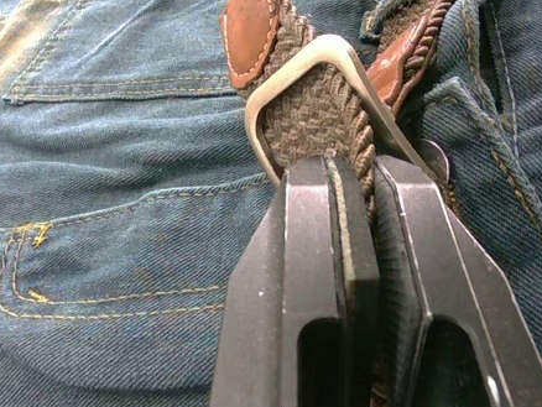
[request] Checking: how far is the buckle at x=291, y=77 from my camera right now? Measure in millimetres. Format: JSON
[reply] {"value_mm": 108}
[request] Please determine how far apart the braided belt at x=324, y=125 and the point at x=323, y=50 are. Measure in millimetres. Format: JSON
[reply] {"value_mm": 16}
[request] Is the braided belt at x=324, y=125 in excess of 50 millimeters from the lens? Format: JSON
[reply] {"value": true}
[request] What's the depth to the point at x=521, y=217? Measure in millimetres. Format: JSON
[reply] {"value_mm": 105}
